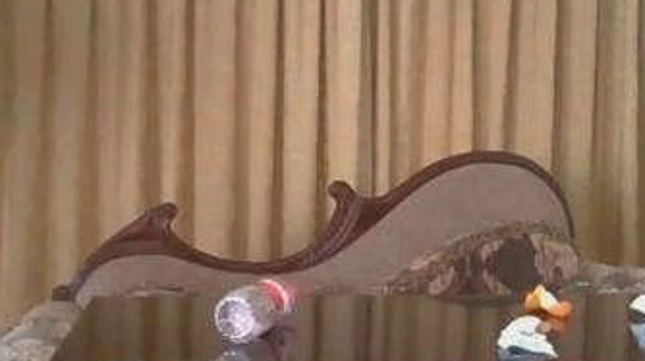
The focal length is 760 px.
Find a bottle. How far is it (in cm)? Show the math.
Location: (248, 313)
Edges: (243, 287), (266, 332)
Apparent size = √((266 − 243)² + (332 − 287)²) = 51 px
Physical size ≈ 6.4 cm
Distance = focal length × physical size / apparent size = 760 × 6.4 / 51 = 95.4 cm
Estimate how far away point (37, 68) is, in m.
2.84
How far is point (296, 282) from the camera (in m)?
2.37
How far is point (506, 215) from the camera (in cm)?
248.5
